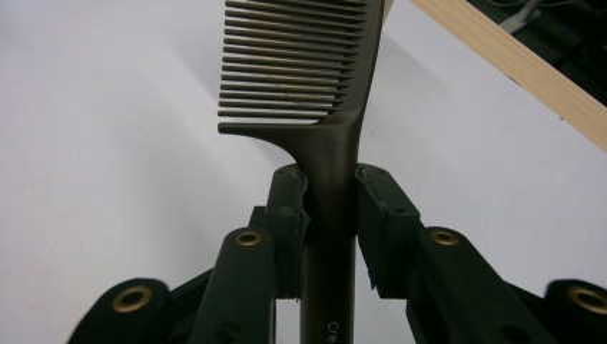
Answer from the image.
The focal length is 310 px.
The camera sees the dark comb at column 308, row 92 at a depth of 0.098 m.
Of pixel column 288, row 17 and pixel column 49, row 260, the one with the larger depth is pixel column 49, row 260.
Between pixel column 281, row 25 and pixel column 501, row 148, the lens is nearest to pixel column 281, row 25.
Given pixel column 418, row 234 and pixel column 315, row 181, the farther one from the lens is pixel column 315, row 181.
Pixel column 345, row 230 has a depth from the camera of 0.096 m.
